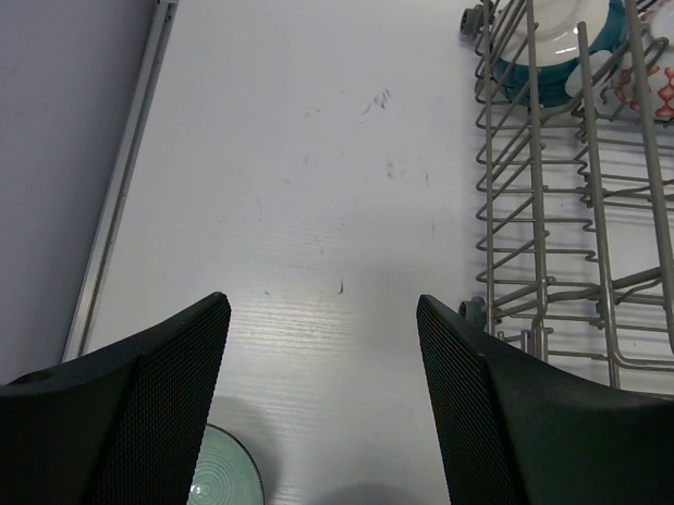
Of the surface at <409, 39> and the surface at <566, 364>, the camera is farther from the surface at <409, 39>.
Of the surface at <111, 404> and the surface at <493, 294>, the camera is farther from the surface at <493, 294>.
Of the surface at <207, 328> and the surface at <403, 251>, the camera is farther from the surface at <403, 251>.
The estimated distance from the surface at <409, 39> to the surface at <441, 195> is 19.9 centimetres.
